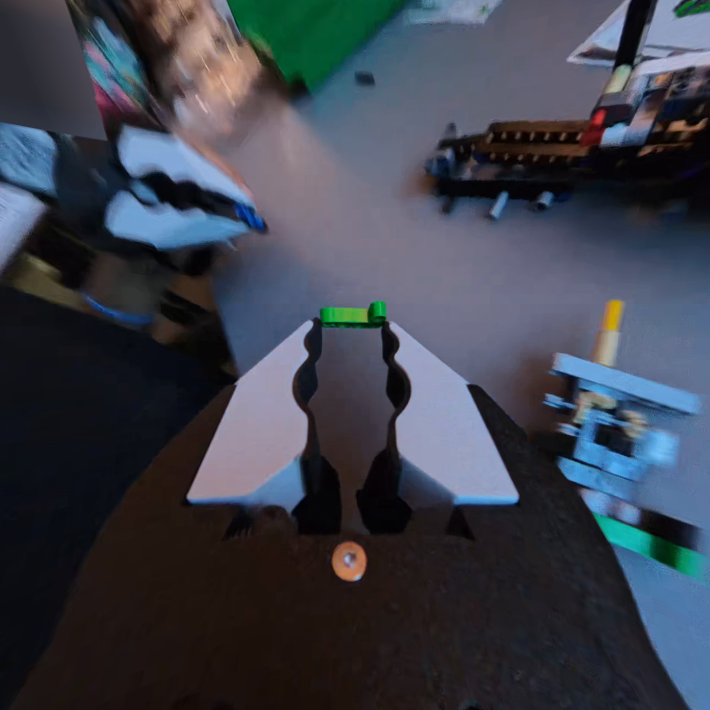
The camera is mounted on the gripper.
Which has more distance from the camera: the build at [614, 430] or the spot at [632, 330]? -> The spot at [632, 330]
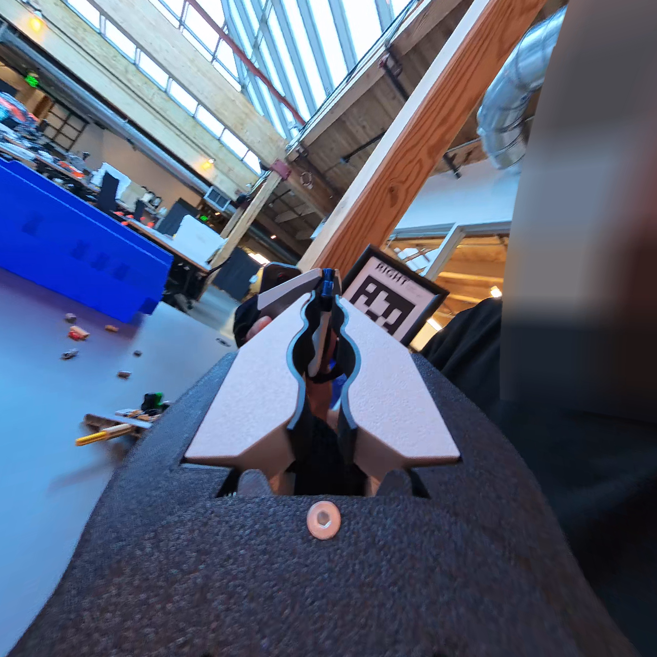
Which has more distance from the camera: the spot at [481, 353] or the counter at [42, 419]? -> The spot at [481, 353]
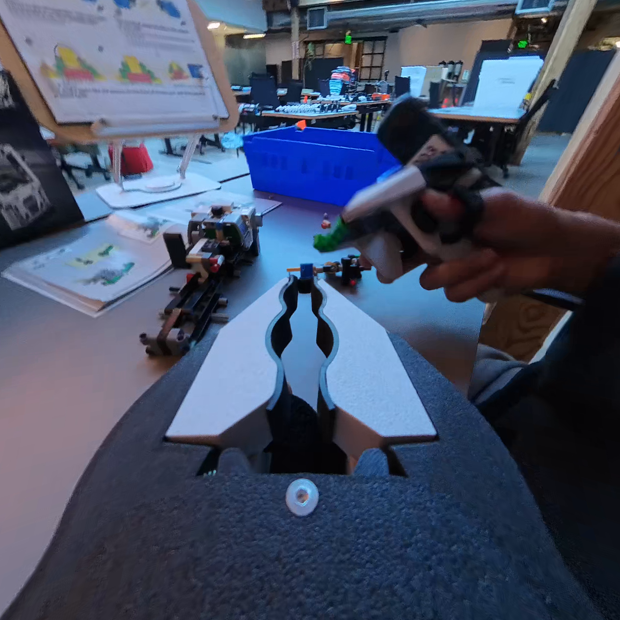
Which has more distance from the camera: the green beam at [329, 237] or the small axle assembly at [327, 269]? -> The small axle assembly
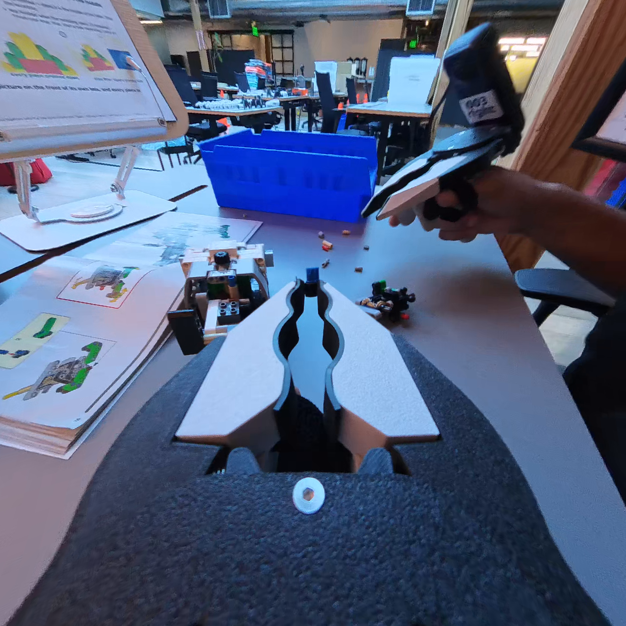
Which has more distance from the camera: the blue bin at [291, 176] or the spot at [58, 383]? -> The blue bin at [291, 176]
